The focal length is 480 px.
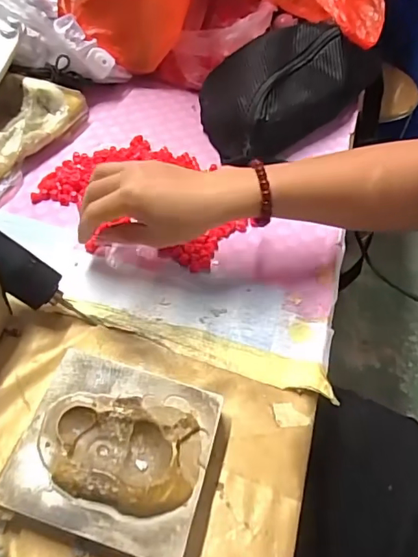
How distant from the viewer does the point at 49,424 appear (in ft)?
1.037

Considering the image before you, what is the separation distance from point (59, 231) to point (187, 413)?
0.218 metres

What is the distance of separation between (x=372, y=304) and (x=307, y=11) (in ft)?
2.778

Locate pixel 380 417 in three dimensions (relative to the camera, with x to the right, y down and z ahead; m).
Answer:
(0.152, 0.122, 0.456)

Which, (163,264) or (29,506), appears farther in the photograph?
(163,264)

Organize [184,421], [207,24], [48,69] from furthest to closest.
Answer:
[207,24] → [48,69] → [184,421]

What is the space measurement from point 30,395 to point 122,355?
0.232 feet

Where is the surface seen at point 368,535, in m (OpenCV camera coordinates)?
(0.123, 0.197, 0.405)

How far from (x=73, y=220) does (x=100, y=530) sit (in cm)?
26.8

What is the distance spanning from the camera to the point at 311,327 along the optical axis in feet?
1.320

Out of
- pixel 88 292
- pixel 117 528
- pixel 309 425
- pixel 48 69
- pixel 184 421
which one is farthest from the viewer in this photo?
pixel 48 69

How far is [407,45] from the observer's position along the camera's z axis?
1.263m

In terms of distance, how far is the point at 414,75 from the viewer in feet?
4.285

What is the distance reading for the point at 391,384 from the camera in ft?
3.905

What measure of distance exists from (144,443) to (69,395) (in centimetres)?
5.9

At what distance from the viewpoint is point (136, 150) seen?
1.679ft

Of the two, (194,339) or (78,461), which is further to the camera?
(194,339)

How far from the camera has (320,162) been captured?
38.4 centimetres

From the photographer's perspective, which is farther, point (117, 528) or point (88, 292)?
point (88, 292)

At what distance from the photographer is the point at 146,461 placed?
31.6 centimetres

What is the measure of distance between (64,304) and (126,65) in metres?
0.356

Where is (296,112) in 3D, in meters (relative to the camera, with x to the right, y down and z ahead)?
(0.096, -0.182, 0.517)

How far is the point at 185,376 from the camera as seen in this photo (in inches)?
14.53
